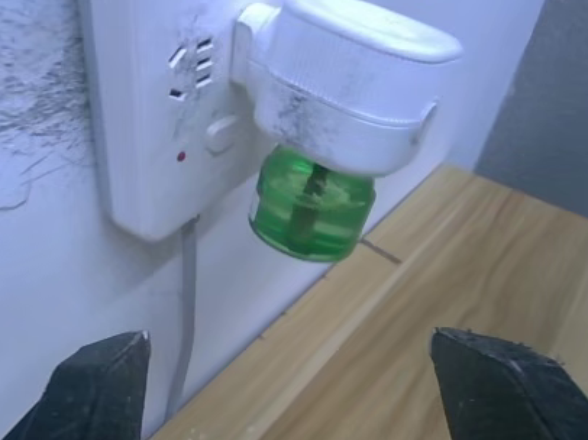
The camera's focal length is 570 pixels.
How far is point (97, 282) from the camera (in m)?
0.22
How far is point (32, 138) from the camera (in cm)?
16.7
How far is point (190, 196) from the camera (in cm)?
20.4
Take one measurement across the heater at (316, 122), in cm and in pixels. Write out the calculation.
Real size ≈ 5.3 cm
Endpoints: (248, 94), (408, 161)
Apparent size = √((408 − 248)² + (161 − 94)²) = 173 px
